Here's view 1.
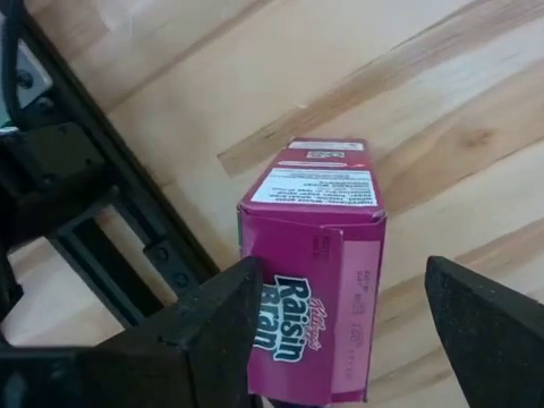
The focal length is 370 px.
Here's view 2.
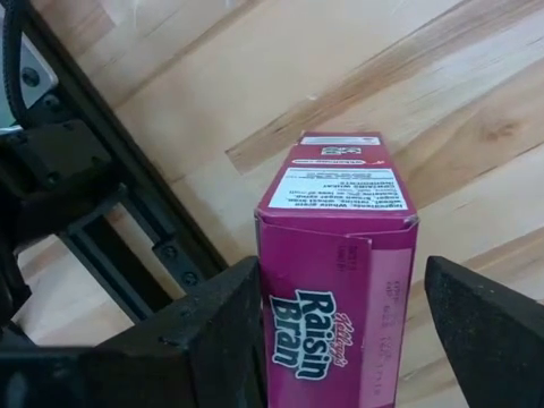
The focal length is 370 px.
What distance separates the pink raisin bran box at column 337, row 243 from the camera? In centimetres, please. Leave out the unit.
8.9

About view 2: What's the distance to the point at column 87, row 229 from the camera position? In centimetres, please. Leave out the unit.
22.9

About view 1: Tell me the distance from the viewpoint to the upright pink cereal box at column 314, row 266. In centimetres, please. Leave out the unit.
10.2

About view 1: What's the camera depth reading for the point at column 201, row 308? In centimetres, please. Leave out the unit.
7.3

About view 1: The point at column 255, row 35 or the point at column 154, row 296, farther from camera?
point at column 154, row 296

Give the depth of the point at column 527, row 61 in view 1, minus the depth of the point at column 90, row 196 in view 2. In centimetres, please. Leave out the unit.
-3.5

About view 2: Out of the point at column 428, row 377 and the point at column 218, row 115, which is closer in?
point at column 218, row 115

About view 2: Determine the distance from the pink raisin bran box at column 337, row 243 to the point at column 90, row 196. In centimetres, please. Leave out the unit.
16.9

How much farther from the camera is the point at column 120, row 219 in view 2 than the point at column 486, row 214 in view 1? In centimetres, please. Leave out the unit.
3.2

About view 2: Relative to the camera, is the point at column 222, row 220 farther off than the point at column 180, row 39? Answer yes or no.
Yes.

